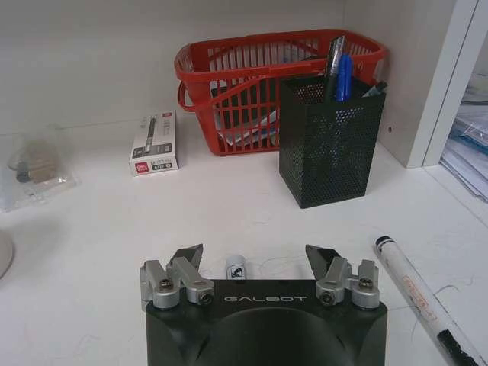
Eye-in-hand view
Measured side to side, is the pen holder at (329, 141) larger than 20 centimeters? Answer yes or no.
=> No.
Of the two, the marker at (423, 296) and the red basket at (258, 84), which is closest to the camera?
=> The marker.
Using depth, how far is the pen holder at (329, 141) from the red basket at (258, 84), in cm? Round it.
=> Approx. 11 centimeters.
